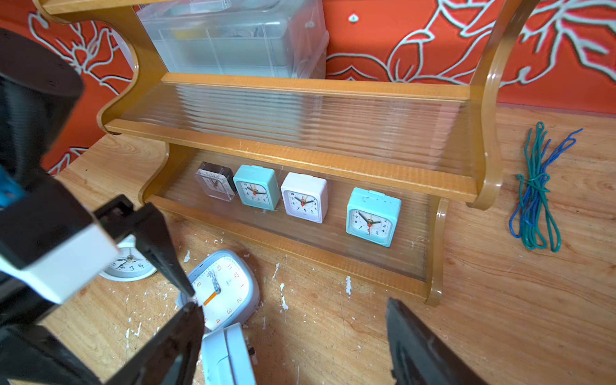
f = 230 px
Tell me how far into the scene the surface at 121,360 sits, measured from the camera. Around 29 centimetres
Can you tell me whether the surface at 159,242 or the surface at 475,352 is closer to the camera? The surface at 159,242
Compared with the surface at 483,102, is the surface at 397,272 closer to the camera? Nope
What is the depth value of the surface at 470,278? Around 31 centimetres
